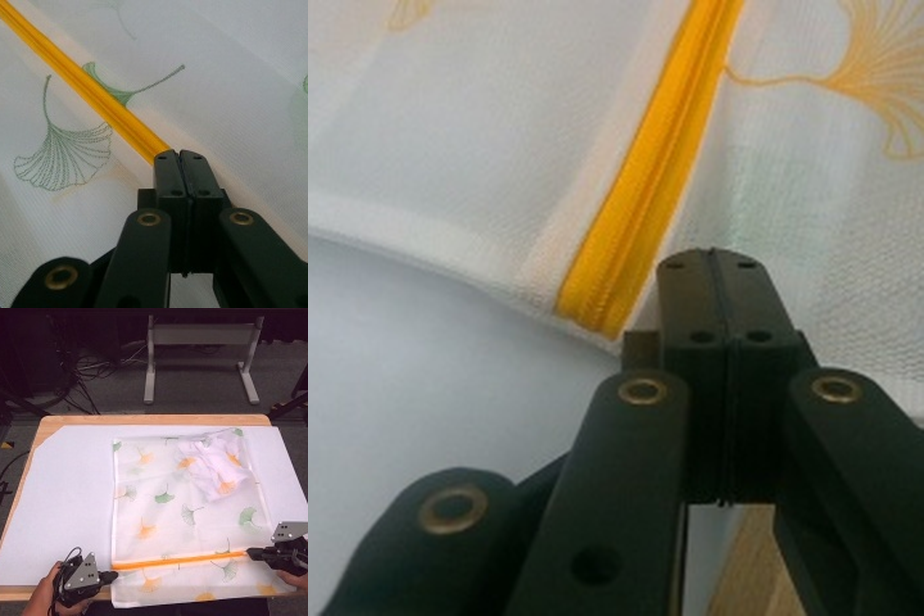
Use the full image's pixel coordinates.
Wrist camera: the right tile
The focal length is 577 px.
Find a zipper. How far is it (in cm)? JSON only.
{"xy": [646, 173], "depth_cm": 12.0}
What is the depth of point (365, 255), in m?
0.121
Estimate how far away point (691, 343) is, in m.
0.081
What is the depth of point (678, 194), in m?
0.120
